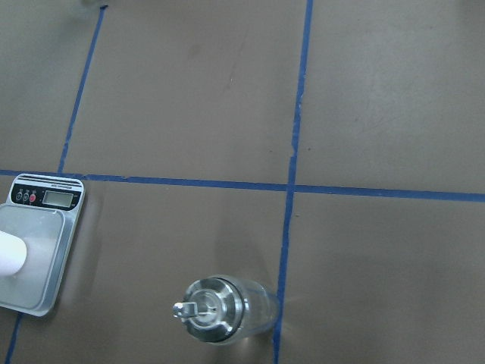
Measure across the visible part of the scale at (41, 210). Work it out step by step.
True span ≈ 20.4 cm
Edge pixels: (12, 309), (49, 176)
Apparent span = √((49 - 12)² + (309 - 176)²) = 138 px
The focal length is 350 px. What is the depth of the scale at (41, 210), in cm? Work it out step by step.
Distance from the camera = focal length × true span / apparent span = 350 × 20.4 / 138 = 51.7 cm
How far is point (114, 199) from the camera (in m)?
0.55
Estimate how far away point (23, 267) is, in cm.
51.3
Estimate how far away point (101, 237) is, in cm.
53.1
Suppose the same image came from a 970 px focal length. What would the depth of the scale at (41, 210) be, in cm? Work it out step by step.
Distance from the camera = focal length × true span / apparent span = 970 × 20.4 / 138 = 143.4 cm
